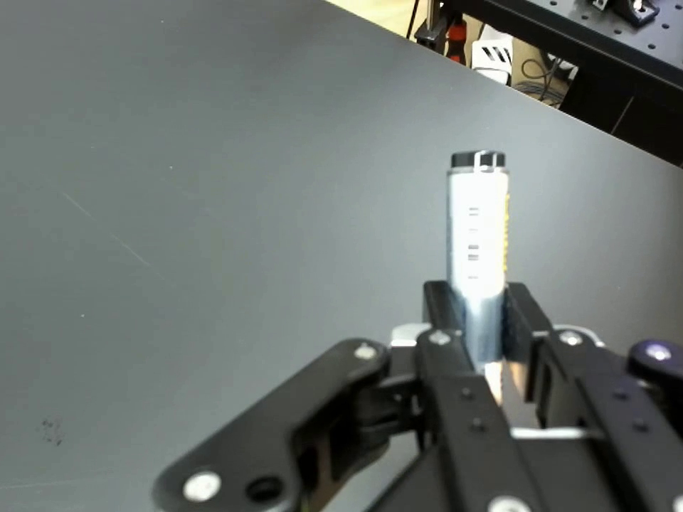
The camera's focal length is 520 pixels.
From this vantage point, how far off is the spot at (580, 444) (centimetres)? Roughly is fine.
Somewhere near 9 centimetres.
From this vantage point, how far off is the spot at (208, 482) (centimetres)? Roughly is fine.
Somewhere near 8 centimetres.
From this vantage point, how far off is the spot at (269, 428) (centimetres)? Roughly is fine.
Somewhere near 10 centimetres.
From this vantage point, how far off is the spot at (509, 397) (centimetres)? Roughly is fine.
Somewhere near 32 centimetres.
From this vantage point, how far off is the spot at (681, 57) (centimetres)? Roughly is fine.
Somewhere near 41 centimetres.
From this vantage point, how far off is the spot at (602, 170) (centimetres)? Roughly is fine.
Somewhere near 40 centimetres.
